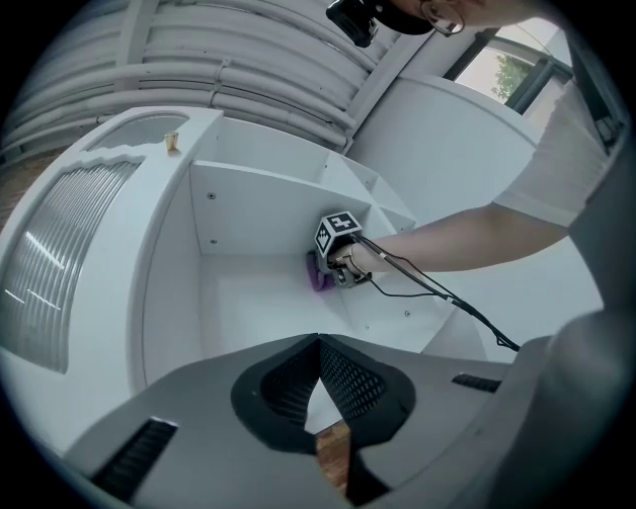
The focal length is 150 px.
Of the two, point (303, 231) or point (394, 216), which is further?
point (394, 216)

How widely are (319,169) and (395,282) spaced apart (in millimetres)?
506

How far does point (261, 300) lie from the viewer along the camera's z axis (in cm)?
35.6

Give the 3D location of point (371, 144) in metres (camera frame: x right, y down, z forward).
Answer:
(0.428, -0.900, 1.048)

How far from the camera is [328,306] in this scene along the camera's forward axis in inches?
17.16

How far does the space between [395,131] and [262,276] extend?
128.9 cm

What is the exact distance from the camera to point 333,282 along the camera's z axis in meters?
0.44

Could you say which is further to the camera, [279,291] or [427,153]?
[427,153]

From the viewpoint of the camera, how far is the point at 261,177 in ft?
0.76

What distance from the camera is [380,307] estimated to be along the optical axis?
35.8 centimetres

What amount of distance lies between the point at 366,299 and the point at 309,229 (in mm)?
242

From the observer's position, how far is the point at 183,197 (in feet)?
0.57

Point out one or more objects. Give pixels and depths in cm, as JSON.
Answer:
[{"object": "cloth", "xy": [313, 274], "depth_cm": 45.9}]

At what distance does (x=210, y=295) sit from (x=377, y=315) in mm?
409

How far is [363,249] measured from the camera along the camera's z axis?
0.935 feet

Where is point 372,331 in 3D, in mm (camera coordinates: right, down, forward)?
(147, 209, 375)

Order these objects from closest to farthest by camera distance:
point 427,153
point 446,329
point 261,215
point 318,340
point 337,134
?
point 318,340
point 261,215
point 446,329
point 427,153
point 337,134

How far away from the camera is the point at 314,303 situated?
1.376ft
